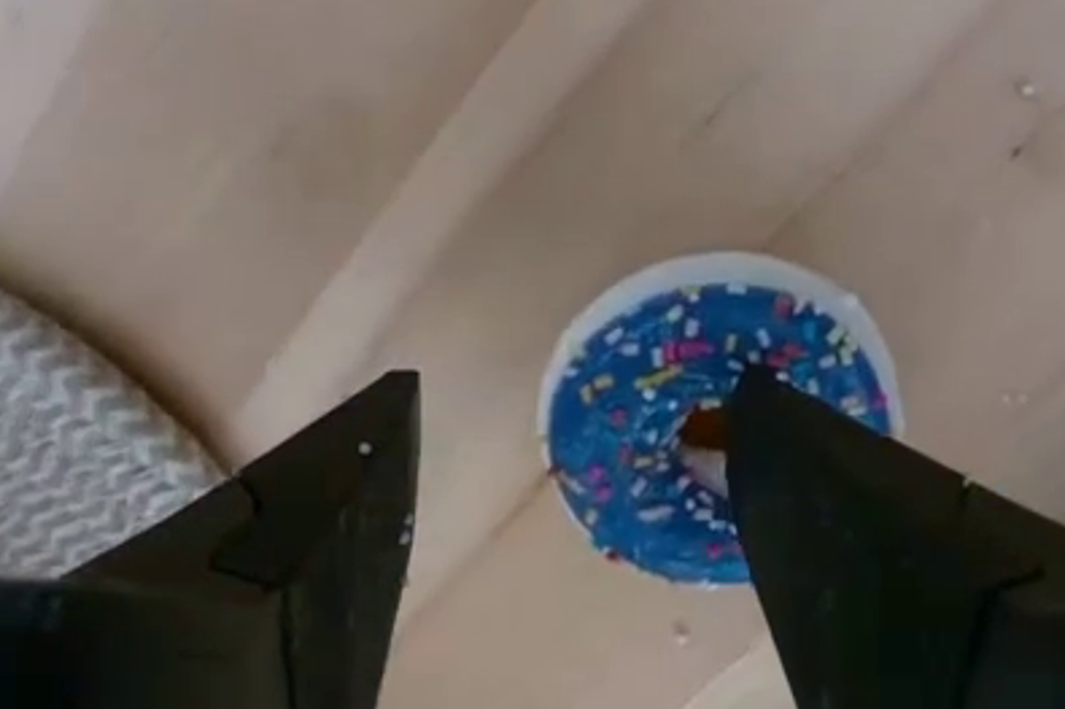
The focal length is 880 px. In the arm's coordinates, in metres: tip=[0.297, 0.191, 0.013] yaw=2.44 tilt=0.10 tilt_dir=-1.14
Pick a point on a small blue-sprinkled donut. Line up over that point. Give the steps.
Small blue-sprinkled donut: at (713, 451)
Spot straight below the gripper: (579, 395)
Offset right in the picture: about 0.018 m
Offset up in the picture: about -0.008 m
Picture right, in the arm's axes = (cos(yaw), sin(yaw)) = (cos(2.44), sin(2.44)) = (-0.764, 0.645)
Picture up, in the arm's axes = (-sin(yaw), cos(yaw)) = (-0.645, -0.764)
Move = offset right * picture right + offset up * picture up = 0.018 * (-0.764, 0.645) + (-0.008) * (-0.645, -0.764) = (-0.009, 0.018) m
Goal = tip + move = (0.297, 0.191) + (-0.009, 0.018) = (0.288, 0.209) m
Length of the move = sqrt((-0.009)^2 + 0.018^2) = 0.02012 m
Lined up before the move (within 0.02 m)? 0.02012 >= 0.02, so no
